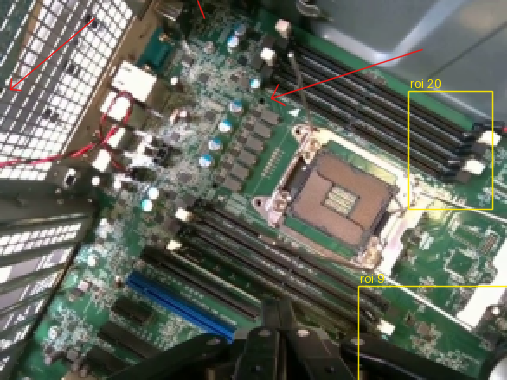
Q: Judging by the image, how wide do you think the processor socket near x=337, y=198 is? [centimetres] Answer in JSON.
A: {"value_cm": 8.7}
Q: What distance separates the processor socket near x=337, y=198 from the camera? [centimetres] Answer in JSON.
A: {"value_cm": 21.2}
